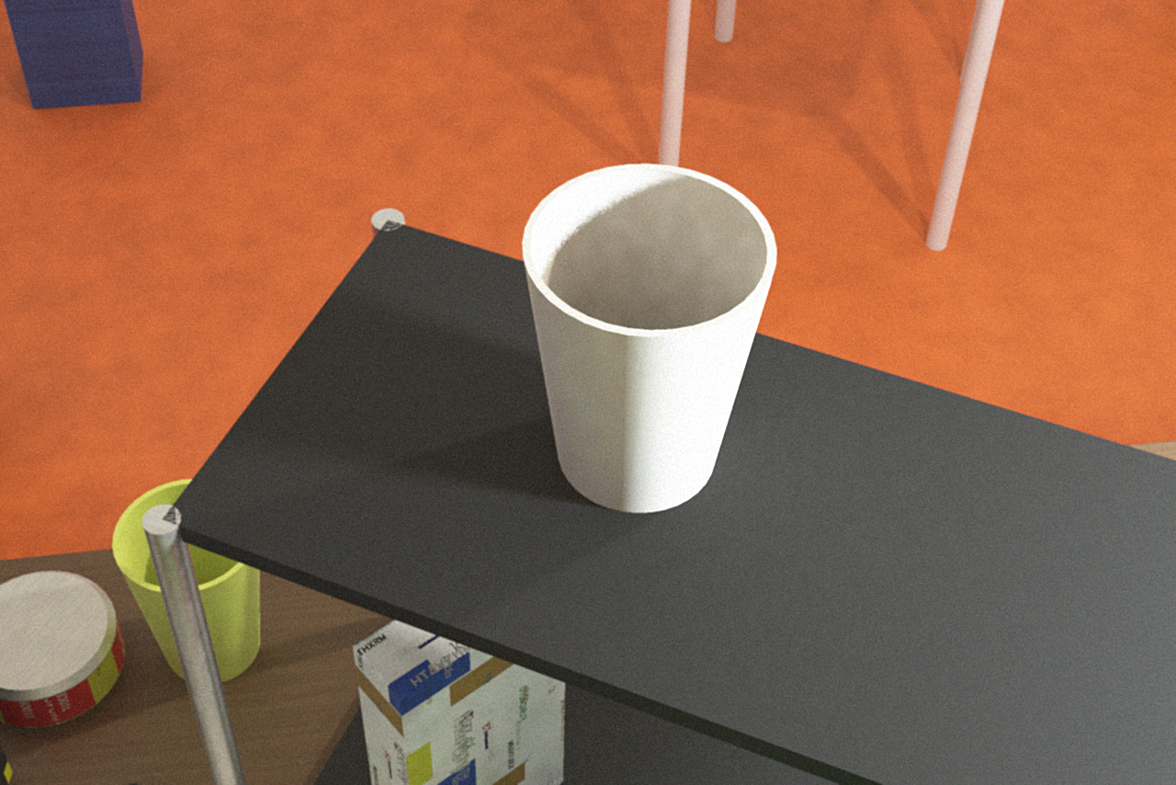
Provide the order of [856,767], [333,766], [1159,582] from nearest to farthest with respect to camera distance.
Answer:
[856,767]
[1159,582]
[333,766]

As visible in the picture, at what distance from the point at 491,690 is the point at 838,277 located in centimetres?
159.0

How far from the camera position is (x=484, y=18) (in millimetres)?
2685

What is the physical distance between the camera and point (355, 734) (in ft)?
3.023

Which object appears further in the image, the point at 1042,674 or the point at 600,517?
the point at 600,517

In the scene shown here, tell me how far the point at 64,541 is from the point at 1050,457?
152.4 cm

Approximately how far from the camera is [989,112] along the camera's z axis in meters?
2.552

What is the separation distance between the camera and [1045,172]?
246.2cm

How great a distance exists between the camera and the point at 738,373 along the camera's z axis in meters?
0.614

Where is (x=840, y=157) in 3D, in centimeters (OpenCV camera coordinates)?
(36.2, -33.7, 247.4)

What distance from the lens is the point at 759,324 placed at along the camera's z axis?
2241 mm

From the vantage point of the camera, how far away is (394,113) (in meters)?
2.521

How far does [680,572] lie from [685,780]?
0.304 meters

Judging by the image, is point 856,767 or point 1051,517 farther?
point 1051,517

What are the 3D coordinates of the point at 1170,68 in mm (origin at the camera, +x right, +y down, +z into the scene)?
(891, -496, 2635)

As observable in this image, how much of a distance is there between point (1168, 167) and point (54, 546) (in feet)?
5.279

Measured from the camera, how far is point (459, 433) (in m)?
0.681
